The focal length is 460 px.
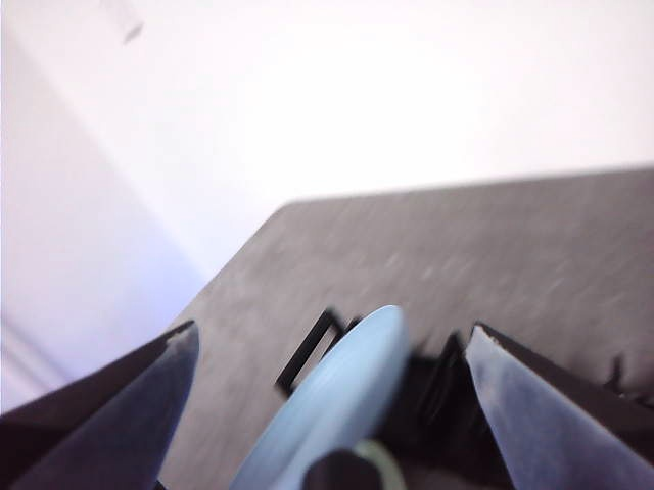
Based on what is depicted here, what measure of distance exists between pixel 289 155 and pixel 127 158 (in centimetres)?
60.0

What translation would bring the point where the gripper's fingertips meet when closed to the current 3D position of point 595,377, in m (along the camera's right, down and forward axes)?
(0.256, 0.106, 0.323)

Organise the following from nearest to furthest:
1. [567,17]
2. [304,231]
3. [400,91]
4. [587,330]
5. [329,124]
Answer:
1. [587,330]
2. [567,17]
3. [400,91]
4. [329,124]
5. [304,231]

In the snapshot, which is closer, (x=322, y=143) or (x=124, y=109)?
(x=322, y=143)

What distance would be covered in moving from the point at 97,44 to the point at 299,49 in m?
0.553

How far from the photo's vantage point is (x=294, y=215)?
1.054 meters

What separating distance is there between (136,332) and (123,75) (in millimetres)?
782

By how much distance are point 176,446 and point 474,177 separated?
2.109ft

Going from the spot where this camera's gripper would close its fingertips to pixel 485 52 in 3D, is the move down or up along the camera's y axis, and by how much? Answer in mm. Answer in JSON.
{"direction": "up", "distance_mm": 301}

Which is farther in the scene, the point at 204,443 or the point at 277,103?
the point at 277,103

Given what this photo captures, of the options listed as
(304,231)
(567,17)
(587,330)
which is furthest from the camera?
(304,231)

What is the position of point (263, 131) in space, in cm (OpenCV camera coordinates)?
(-15.6, -24.4, 99.8)

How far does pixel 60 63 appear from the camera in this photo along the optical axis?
1175 mm

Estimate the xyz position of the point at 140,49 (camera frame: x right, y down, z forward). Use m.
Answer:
(-0.422, -0.423, 1.005)

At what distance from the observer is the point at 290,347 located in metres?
0.701

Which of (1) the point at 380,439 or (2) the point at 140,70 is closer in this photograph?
(1) the point at 380,439

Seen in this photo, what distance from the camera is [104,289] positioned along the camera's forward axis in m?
1.382

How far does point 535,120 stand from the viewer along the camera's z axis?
697mm

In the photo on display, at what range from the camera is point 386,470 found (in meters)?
0.480

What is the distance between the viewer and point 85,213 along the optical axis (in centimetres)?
131.5

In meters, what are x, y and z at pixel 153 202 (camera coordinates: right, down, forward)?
(-0.561, -0.128, 1.430)

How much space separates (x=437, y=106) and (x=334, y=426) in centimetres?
61.2

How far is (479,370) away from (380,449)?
42.4cm

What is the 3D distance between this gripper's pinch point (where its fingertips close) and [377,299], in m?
0.569

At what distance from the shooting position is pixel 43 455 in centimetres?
6.9

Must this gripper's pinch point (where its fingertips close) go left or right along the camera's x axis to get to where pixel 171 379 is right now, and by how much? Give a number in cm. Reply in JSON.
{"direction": "left", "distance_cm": 3.8}

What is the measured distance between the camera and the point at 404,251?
759 mm
